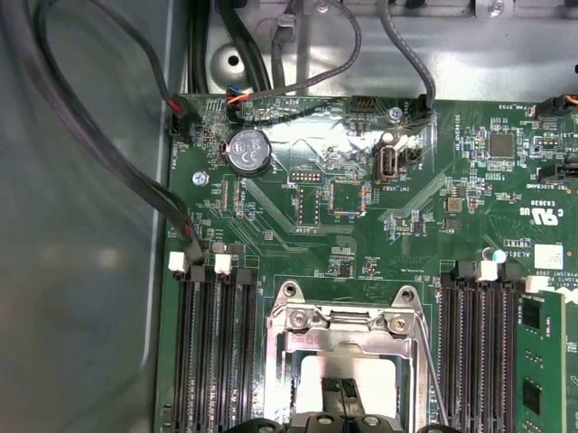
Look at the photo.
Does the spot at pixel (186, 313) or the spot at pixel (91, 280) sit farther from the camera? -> Of the spot at pixel (186, 313) and the spot at pixel (91, 280), the camera is farther from the spot at pixel (186, 313).
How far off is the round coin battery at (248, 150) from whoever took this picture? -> The round coin battery at (248, 150) is at a depth of 171 mm.
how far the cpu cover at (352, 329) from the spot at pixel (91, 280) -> Between the cpu cover at (352, 329) and the spot at pixel (91, 280), the distance is 109 mm.
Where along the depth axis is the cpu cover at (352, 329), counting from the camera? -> The z-distance from the camera to the cpu cover at (352, 329) is 164 mm.
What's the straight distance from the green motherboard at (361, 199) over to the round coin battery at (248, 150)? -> distance from the green motherboard at (361, 199) to the round coin battery at (248, 150) is roughly 59 mm
